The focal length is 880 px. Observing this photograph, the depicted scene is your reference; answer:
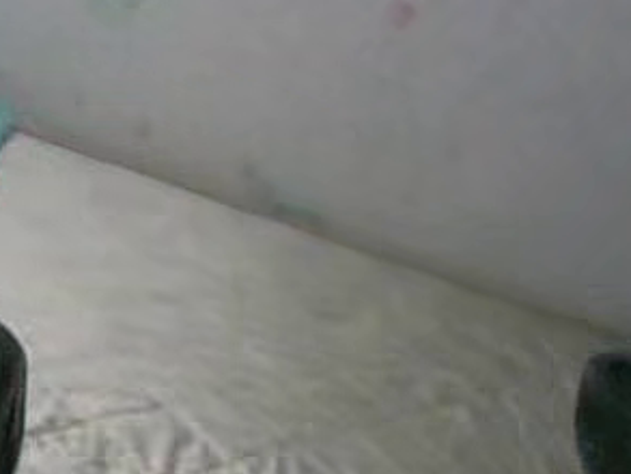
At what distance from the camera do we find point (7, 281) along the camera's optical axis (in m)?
0.94

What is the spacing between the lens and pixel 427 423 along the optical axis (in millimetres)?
1026

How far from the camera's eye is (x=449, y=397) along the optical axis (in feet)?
3.64

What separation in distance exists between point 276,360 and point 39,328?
11.00 inches

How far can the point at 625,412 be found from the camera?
93 mm

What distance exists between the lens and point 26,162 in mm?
1268

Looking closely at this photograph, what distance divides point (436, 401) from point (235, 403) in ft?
0.99

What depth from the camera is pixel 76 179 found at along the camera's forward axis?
1284mm

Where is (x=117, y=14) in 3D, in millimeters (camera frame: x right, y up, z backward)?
(-306, 342, -1371)

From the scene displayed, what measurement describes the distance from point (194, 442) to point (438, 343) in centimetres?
53.7

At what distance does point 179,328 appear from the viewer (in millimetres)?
1000

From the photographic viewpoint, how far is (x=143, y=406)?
2.721 ft

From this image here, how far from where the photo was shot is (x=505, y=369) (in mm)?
1263

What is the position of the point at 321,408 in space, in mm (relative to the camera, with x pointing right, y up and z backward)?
(7, -189, -959)

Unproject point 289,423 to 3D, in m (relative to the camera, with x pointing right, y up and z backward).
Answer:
(-0.027, -0.195, -0.905)
